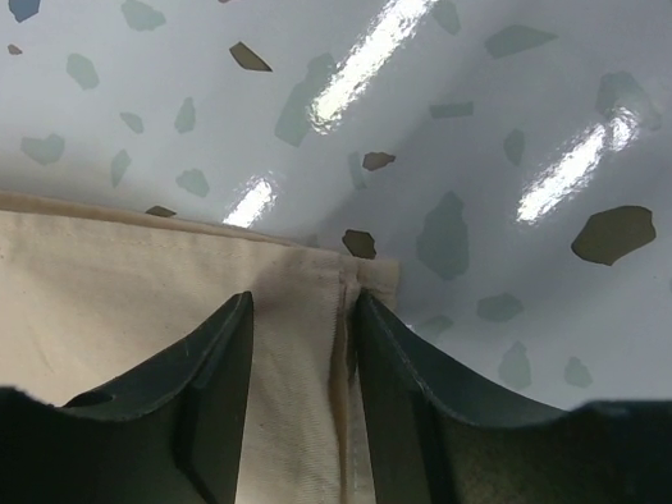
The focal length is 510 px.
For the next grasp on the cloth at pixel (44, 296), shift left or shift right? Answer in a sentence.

Relative to the gripper, the cloth is on the left.

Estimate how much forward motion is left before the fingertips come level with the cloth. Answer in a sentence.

The along-axis distance from the fingertips to the cloth works out to 0.7 in.

